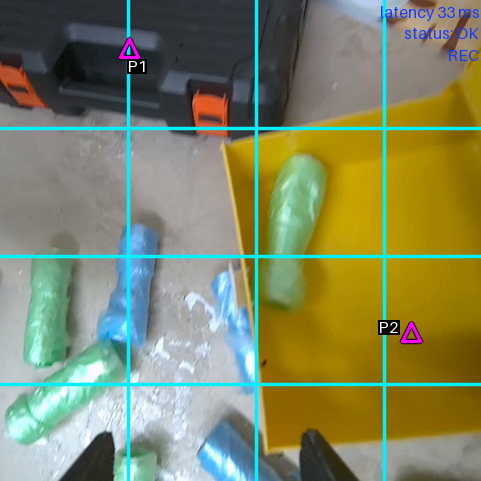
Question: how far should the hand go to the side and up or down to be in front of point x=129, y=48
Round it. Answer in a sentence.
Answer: Move 8 cm left and 14 cm up.

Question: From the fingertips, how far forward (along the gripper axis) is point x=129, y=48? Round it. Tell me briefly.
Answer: Roughly 32 cm ahead of the tips.

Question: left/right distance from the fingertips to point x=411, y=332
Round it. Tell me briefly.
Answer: About 15 cm right, I think.

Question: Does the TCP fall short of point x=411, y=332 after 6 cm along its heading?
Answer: Yes.

